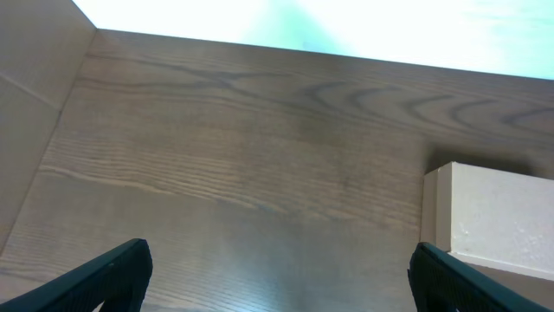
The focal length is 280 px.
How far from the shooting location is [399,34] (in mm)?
528

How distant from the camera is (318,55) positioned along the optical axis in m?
0.62

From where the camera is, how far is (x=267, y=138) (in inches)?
22.32

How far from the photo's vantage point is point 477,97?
572 mm

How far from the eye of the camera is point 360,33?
0.55m

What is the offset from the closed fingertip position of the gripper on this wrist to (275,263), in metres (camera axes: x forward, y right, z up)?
(0.401, -0.004, -0.155)

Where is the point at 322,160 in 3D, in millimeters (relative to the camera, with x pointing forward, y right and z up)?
(548, 85, -9)

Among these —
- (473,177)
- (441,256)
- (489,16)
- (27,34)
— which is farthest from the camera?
(27,34)

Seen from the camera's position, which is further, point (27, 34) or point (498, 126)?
point (498, 126)

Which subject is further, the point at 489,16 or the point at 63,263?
the point at 63,263

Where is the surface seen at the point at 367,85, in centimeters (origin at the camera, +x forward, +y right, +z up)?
(59.2, 18.8, 14.9)

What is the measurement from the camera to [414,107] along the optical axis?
57.2 cm

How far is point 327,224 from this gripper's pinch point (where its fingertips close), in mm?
435

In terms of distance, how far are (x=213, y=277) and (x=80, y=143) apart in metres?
0.40

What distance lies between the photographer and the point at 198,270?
498 mm

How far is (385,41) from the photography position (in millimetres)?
552

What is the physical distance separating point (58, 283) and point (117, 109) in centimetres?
63.1

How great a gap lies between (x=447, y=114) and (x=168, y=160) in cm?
56.9

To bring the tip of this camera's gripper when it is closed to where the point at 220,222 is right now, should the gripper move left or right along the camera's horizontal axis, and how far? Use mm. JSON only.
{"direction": "left", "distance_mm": 107}

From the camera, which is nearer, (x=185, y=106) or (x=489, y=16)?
(x=489, y=16)

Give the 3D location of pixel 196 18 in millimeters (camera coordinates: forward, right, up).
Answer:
(585, -171, 288)

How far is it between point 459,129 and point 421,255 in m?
0.57

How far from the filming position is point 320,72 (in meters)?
0.61

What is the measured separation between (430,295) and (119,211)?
1.897 ft

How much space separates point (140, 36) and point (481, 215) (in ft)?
2.51

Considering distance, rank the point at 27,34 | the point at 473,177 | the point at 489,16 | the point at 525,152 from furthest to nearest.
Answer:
the point at 525,152 → the point at 27,34 → the point at 489,16 → the point at 473,177

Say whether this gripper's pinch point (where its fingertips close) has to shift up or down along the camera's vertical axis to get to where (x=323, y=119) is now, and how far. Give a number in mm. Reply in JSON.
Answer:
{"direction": "up", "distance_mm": 109}
